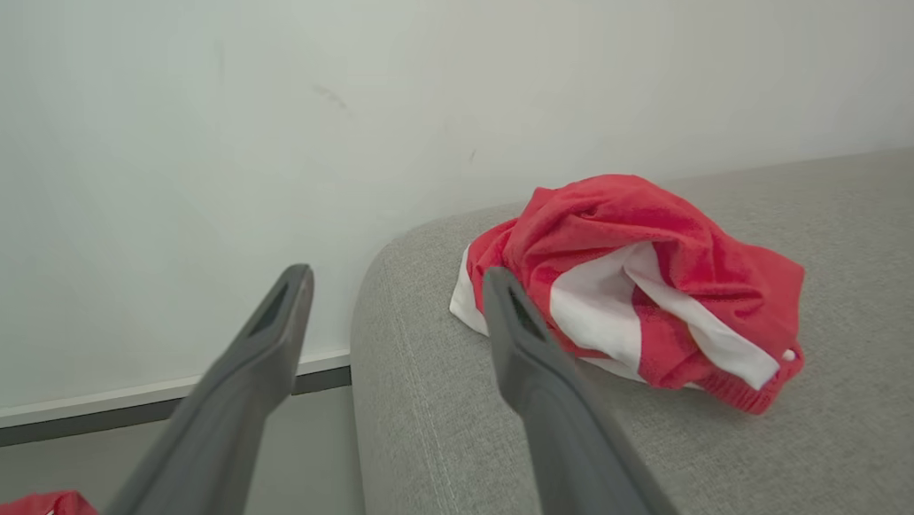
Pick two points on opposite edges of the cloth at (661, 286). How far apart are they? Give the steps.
Real span ≈ 18.7 cm
Endpoints: (486, 232), (797, 328)
Span in pixels = √((797 − 486)² + (328 − 232)²) = 325 px
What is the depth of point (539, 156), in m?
0.560
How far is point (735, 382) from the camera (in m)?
0.169
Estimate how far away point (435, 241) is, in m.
0.383
